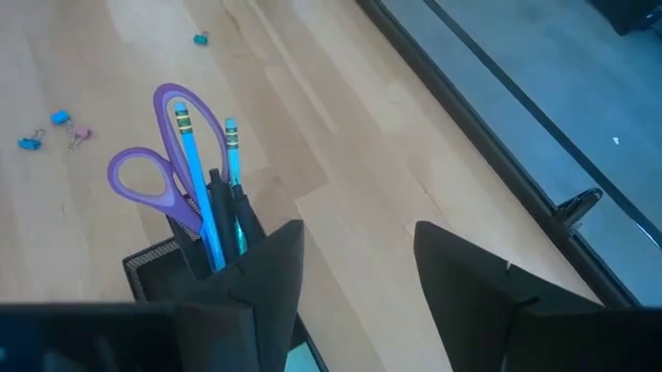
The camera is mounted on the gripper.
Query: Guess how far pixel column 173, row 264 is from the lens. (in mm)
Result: 293 millimetres
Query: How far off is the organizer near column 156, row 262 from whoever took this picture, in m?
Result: 0.282 metres
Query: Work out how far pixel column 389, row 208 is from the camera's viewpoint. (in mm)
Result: 366 millimetres
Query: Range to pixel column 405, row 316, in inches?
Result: 12.4 inches
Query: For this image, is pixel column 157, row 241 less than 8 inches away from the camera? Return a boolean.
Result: False
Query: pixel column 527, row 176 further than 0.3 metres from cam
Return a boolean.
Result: True
